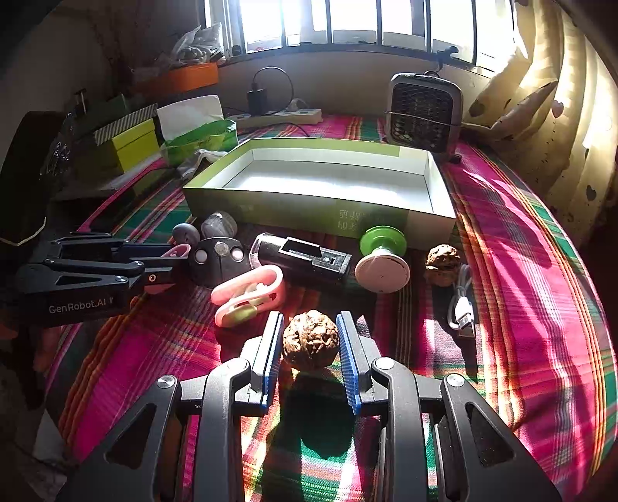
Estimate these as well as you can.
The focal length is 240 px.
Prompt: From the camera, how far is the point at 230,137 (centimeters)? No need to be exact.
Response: approximately 36 centimeters

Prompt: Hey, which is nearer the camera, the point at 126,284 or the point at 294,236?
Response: the point at 126,284

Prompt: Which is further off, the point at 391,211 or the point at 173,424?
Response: the point at 391,211

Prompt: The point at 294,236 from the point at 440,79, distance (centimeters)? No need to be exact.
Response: approximately 31 centimeters

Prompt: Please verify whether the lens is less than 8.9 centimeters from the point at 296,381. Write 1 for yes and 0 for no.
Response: 0

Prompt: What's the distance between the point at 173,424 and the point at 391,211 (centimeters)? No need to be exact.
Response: approximately 17 centimeters

